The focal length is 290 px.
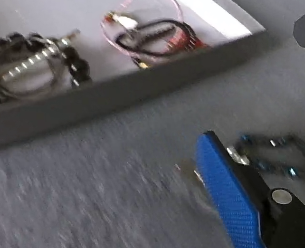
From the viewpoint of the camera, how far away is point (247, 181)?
90 mm

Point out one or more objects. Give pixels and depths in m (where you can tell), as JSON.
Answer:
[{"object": "shallow grey tray", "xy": [49, 122], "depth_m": 0.155}, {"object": "dark blue chain bracelet", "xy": [279, 156]}]

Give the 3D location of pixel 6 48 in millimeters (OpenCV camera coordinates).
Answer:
(-103, -51, 184)

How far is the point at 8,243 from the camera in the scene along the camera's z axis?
0.394 ft

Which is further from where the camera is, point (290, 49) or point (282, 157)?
point (290, 49)

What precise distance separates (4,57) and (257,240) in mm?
191

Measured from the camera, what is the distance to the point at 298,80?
275 mm

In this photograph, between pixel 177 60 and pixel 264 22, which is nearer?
pixel 177 60

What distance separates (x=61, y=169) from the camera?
6.07 inches

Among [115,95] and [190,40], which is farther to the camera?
[190,40]

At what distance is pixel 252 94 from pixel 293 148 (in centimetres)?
5.9

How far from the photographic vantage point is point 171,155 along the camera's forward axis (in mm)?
180

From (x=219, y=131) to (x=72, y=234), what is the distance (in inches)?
4.70

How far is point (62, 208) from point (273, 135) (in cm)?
16.0

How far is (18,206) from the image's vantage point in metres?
0.133

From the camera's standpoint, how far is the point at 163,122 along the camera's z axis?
0.641 feet

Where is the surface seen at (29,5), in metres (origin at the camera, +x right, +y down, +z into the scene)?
(-0.114, -0.109, 0.239)

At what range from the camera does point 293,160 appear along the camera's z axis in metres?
0.202
